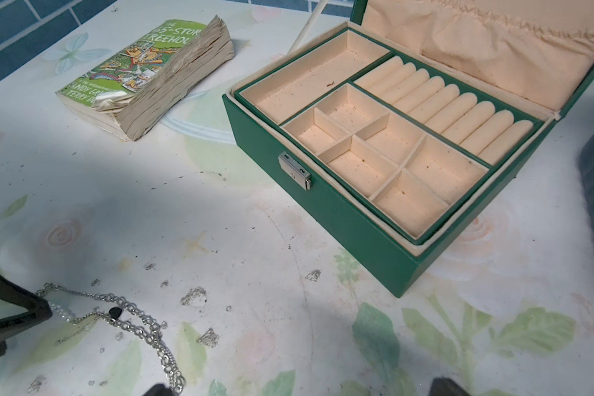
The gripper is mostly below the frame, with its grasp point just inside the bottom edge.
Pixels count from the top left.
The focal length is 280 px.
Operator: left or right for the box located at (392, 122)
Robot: Right, no doubt.
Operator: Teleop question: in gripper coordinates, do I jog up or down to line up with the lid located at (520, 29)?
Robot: In the gripper frame, the vertical direction toward the lid located at (520, 29) is up.
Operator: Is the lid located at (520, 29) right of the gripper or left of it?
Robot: Easy: right.
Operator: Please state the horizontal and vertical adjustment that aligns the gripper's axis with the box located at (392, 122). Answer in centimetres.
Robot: Move the gripper 8.5 centimetres right and 5.7 centimetres up.
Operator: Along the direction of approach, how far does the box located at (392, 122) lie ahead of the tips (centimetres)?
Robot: 20.3 centimetres forward.
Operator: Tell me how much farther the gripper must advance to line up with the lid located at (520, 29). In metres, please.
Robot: It's 0.221 metres.
